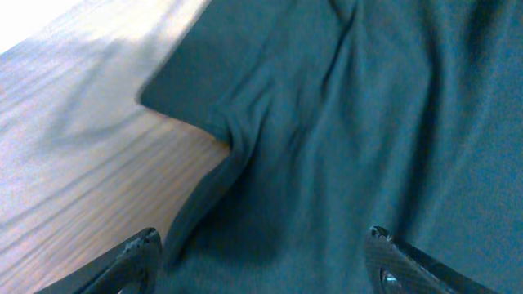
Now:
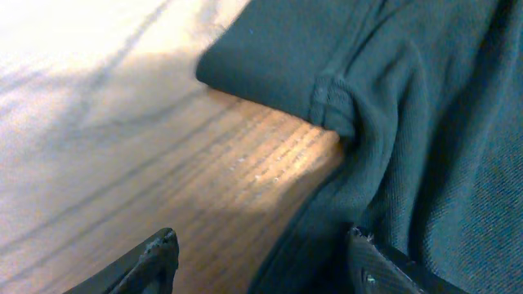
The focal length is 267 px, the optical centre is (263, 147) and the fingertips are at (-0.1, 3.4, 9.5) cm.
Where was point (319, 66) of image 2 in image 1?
[217, 95]
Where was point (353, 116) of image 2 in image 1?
[227, 130]
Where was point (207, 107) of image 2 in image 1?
[146, 121]
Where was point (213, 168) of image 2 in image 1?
[151, 162]
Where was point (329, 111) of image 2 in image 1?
[214, 128]
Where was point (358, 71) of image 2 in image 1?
[238, 99]
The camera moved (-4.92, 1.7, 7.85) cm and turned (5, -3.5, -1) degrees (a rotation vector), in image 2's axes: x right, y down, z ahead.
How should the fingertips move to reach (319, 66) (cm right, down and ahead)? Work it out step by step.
In image 1: (217, 95)
Lens distortion: small
Without the rotation = (217, 95) rotated by (-5, 3.5, 1) degrees = (235, 119)
Parallax in x = 235 - 319 = -84 px
Pixels from centre = 235 - 263 = -28 px
Depth = (focal length * move right - pixels from centre * move ahead) / parallax = (267 * (-4.92) - (-28) * 7.85) / (-84) = (-1313.64 - (-219.8)) / (-84) = -1093.84 / (-84) = 13.0 cm
Right of the camera = (x - centre x) * depth / focal length = (319 - 263) * 13.0 / 267 = 2.7 cm
Down from the camera = (y - centre y) * depth / focal length = (66 - 147) * 13.0 / 267 = -3.9 cm
From the fingertips = (right, down, depth) - fingertips = (2.7, -3.9, 13.0) - (-0.1, 3.4, 9.5) = (2.8, -7.3, 3.5) cm
Is that point where the fingertips would close? no
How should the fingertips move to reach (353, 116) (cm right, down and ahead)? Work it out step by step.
In image 1: (227, 130)
Lens distortion: small
Without the rotation = (227, 130) rotated by (-5, 3.5, 1) degrees = (244, 153)
Parallax in x = 244 - 353 = -109 px
Pixels from centre = 244 - 263 = -19 px
Depth = (focal length * move right - pixels from centre * move ahead) / parallax = (267 * (-4.92) - (-19) * 7.85) / (-109) = (-1313.64 - (-149.15)) / (-109) = -1164.49 / (-109) = 10.7 cm
Right of the camera = (x - centre x) * depth / focal length = (353 - 263) * 10.7 / 267 = 3.6 cm
Down from the camera = (y - centre y) * depth / focal length = (116 - 147) * 10.7 / 267 = -1.2 cm
From the fingertips = (right, down, depth) - fingertips = (3.6, -1.2, 10.7) - (-0.1, 3.4, 9.5) = (3.7, -4.6, 1.2) cm
Is that point where the fingertips would close? no
